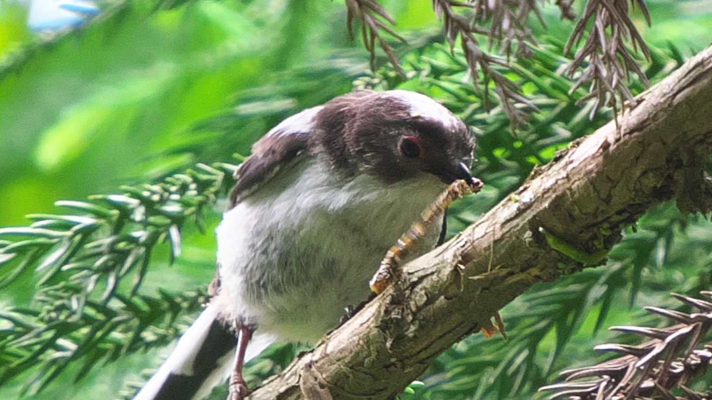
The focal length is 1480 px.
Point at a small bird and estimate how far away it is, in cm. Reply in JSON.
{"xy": [306, 239], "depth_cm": 30.1}
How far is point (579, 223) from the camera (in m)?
0.214
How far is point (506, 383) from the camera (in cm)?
27.6
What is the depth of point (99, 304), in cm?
28.2
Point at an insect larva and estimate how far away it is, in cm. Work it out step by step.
Pixel: (420, 231)
Opposite edges: (369, 287), (472, 178)
Size in pixels = sqrt((472 - 369)^2 + (287 - 178)^2) = 150 px
Physical size: about 2.5 cm
Depth = focal length * physical size / size in pixels = 1480 * 2.5 / 150 = 24.7 cm
